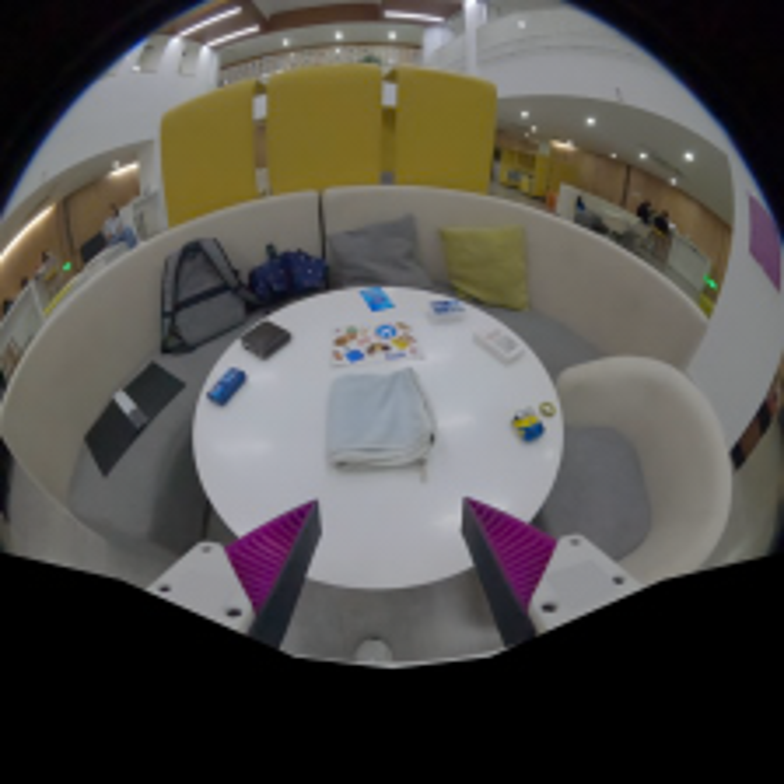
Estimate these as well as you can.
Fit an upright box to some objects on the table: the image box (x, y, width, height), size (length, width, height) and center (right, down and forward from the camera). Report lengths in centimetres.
blue and yellow object: [511, 410, 35, 31], [5.7, 5.3, 3.0], [26.7, 7.0, 56.4] cm
folded light gray cloth: [326, 368, 108, 98], [19.8, 19.1, 4.6], [-2.4, 4.3, 56.9] cm

